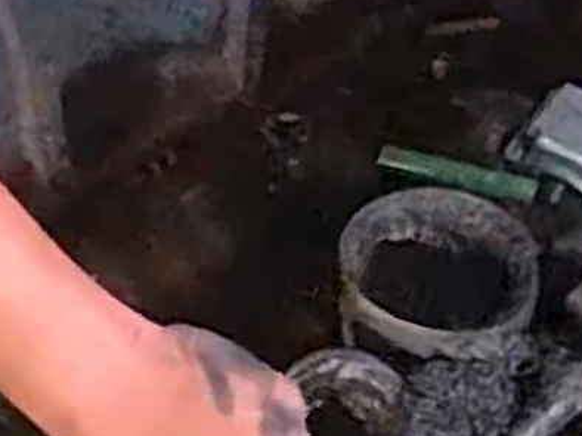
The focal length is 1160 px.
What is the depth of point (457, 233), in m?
0.713
